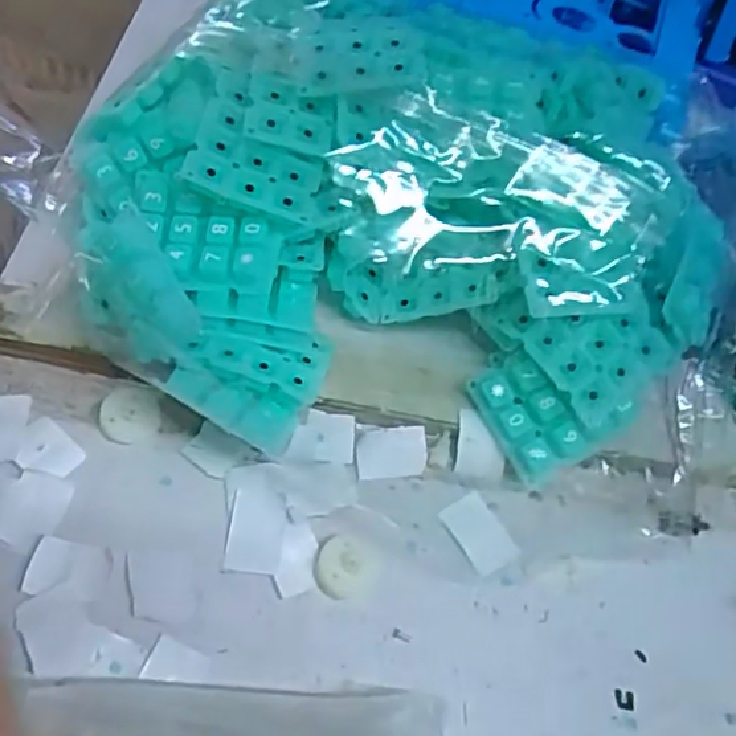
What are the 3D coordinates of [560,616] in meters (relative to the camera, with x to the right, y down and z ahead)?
(0.073, 0.094, 0.296)

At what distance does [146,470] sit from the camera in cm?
29.4

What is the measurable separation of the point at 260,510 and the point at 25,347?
11.6cm

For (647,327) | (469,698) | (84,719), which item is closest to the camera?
(84,719)

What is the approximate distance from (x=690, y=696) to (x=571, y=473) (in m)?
0.089

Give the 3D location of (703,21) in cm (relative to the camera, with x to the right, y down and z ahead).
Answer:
(20.3, -21.0, 45.4)

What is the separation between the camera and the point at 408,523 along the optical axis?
30.1 cm

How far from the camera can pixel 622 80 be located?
330mm

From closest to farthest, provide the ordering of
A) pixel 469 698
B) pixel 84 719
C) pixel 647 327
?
pixel 84 719 < pixel 469 698 < pixel 647 327

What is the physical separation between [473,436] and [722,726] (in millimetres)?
134

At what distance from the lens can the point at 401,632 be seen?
0.281m

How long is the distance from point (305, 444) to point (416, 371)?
58mm

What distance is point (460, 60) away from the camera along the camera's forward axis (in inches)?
12.10

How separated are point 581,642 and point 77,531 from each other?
19.1 centimetres

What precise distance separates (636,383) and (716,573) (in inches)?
3.27

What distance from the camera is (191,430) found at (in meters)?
0.306

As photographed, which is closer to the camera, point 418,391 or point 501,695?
point 501,695

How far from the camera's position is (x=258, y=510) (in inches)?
11.45

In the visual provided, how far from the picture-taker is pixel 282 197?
28.2 centimetres

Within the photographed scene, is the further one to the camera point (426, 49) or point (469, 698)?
point (426, 49)

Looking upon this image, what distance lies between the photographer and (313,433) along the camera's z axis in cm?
31.0

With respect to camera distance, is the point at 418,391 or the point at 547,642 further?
the point at 418,391

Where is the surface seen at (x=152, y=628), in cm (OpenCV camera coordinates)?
(-7.4, 8.9, 26.5)
